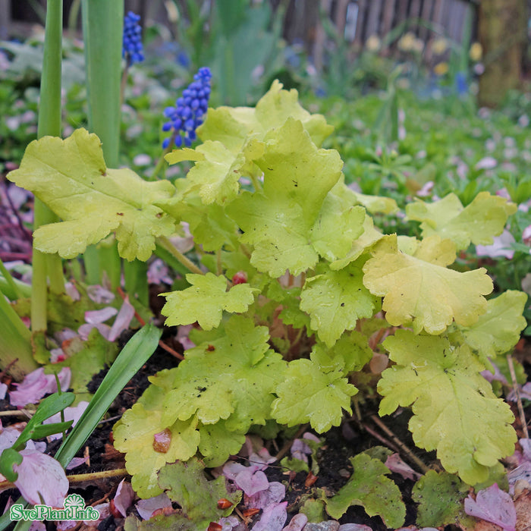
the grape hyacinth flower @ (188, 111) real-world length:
1.9 inches.
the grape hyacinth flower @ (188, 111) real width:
0.8 inches.
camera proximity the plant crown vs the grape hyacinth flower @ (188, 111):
The plant crown.
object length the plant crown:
8.9 inches.
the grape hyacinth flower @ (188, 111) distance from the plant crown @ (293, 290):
4.9 inches.
